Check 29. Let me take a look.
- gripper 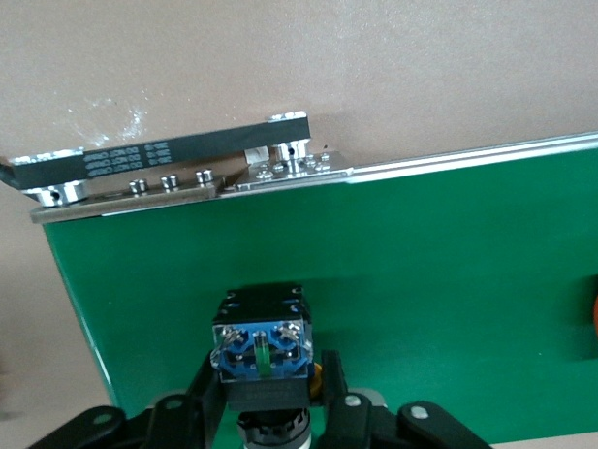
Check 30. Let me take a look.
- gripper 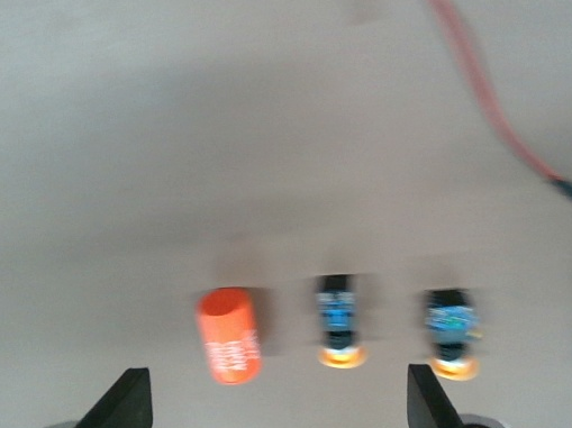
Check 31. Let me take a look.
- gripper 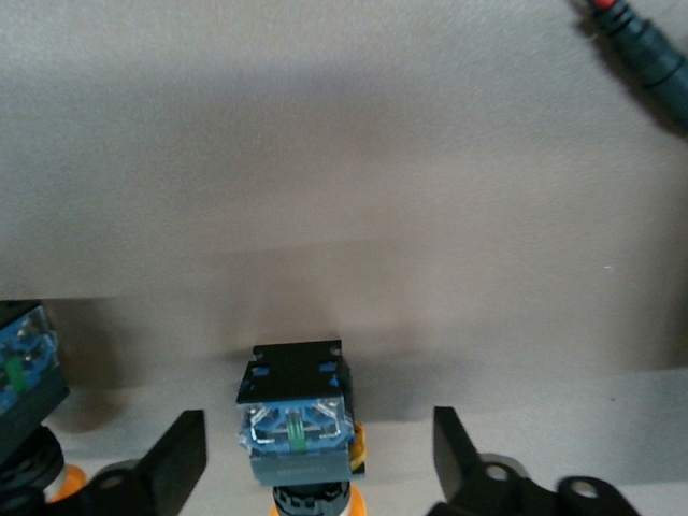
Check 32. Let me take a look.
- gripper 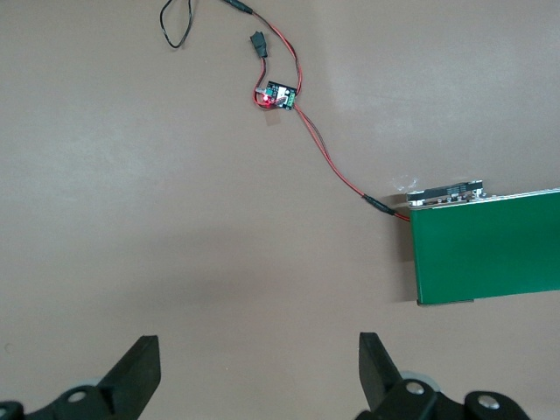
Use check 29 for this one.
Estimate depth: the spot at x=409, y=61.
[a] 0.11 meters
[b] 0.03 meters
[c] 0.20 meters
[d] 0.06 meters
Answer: [c] 0.20 meters
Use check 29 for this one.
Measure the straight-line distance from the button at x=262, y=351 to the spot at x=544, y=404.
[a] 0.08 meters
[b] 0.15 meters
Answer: [b] 0.15 meters
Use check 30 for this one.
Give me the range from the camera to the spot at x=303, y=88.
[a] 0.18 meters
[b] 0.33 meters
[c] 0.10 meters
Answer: [b] 0.33 meters
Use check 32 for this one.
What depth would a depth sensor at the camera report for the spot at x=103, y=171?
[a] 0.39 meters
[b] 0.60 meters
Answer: [b] 0.60 meters
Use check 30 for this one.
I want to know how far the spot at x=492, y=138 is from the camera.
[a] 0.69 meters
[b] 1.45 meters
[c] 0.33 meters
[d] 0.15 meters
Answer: [c] 0.33 meters
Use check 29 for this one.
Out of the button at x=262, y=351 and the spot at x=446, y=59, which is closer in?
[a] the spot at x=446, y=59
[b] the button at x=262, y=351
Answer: [b] the button at x=262, y=351
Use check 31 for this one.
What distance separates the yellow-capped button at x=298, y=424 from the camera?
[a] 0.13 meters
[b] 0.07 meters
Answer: [a] 0.13 meters
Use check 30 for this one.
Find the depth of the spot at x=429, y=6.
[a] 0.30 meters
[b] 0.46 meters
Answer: [a] 0.30 meters
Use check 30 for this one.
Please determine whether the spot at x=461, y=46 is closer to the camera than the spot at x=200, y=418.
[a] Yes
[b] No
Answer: [a] Yes
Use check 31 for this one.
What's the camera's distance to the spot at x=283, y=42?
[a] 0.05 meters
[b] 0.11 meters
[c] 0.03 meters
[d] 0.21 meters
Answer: [b] 0.11 meters
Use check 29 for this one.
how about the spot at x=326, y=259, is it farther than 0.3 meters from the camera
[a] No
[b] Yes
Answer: [a] No
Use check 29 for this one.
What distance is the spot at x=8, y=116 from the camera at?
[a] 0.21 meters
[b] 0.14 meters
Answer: [a] 0.21 meters
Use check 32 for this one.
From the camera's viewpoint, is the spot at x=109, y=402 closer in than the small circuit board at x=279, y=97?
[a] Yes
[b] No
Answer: [a] Yes
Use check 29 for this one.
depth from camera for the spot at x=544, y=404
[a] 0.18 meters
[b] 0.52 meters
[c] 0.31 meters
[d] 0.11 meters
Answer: [a] 0.18 meters
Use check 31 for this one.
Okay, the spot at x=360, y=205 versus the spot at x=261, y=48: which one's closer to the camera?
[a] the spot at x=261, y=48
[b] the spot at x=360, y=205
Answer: [a] the spot at x=261, y=48
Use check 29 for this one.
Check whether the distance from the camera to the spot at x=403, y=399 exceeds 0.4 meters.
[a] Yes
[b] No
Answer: [b] No
